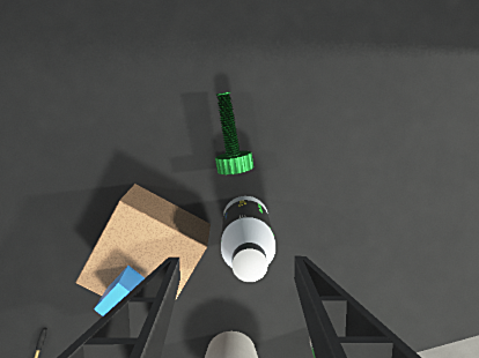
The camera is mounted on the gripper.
Query: Need depth of the bolt from the camera.
Result: 0.410 metres
Query: State the lateral offset of the bolt with respect to the gripper tips.
Result: left by 0.003 metres
Query: What's the remaining forward stroke to the box at <145, 240>?
Result: 0.269 metres
